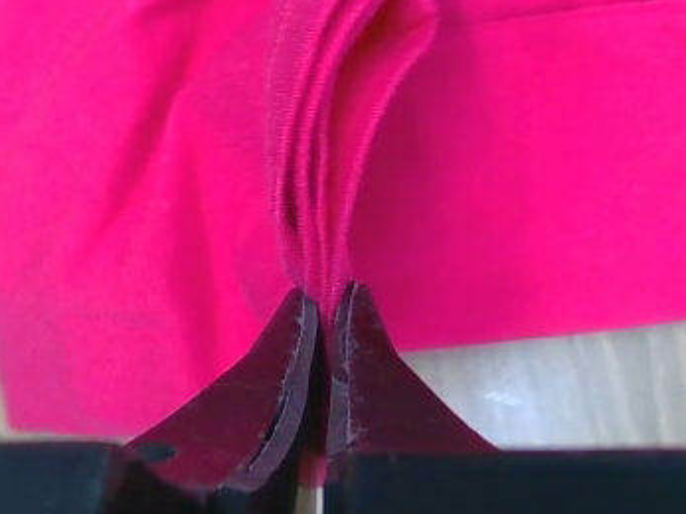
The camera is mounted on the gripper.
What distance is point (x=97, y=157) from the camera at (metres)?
Maybe 0.230 m.
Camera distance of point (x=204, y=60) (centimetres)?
Its depth is about 22.4 cm.
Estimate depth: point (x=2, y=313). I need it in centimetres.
Point (x=2, y=313) sits about 24.7 cm away.
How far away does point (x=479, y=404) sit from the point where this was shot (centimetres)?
Roughly 24.9 cm from the viewpoint.
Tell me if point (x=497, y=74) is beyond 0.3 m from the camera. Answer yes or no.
no
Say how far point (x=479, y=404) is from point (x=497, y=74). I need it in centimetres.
Best guess: 10.3 cm.
